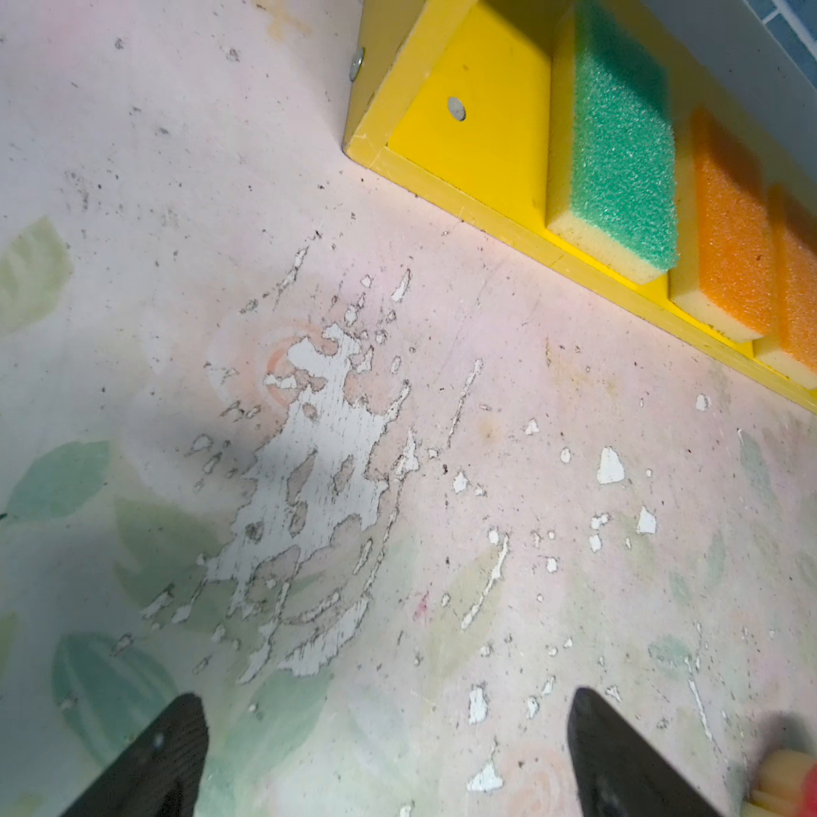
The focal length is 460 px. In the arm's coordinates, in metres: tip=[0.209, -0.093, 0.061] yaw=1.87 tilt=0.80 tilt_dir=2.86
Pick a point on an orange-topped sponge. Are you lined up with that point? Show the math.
Orange-topped sponge: at (724, 276)
Spot straight below the gripper: (287, 653)
Gap right in the image ≈ 0.228 m
Gap up in the image ≈ 0.162 m
Image right, in the arm's axes = (cos(yaw), sin(yaw)) = (cos(1.87), sin(1.87)) = (-0.295, 0.956)
Image up, in the arm's axes = (-sin(yaw), cos(yaw)) = (-0.956, -0.295)
Move = gap right × image right + gap up × image up = 0.228 × (-0.295, 0.956) + 0.162 × (-0.956, -0.295) = (-0.222, 0.170) m
Target = tip + move = (0.209, -0.093) + (-0.222, 0.170) = (-0.013, 0.077) m
Length of the move = √((-0.222)² + 0.170²) = 0.280 m
Lined up (within 0.02 m)? 0.280 ≥ 0.02, so no
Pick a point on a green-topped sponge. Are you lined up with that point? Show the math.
Green-topped sponge: at (611, 208)
Spot straight below the gripper: (287, 653)
Gap right in the image ≈ 0.133 m
Gap up in the image ≈ 0.167 m
Image right, in the arm's axes = (cos(yaw), sin(yaw)) = (cos(1.87), sin(1.87)) = (-0.295, 0.956)
Image up, in the arm's axes = (-sin(yaw), cos(yaw)) = (-0.956, -0.295)
Move = gap right × image right + gap up × image up = 0.133 × (-0.295, 0.956) + 0.167 × (-0.956, -0.295) = (-0.199, 0.078) m
Target = tip + move = (0.209, -0.093) + (-0.199, 0.078) = (0.010, -0.015) m
Length of the move = √((-0.199)² + 0.078²) = 0.214 m
Lined up (within 0.02 m)? 0.214 ≥ 0.02, so no
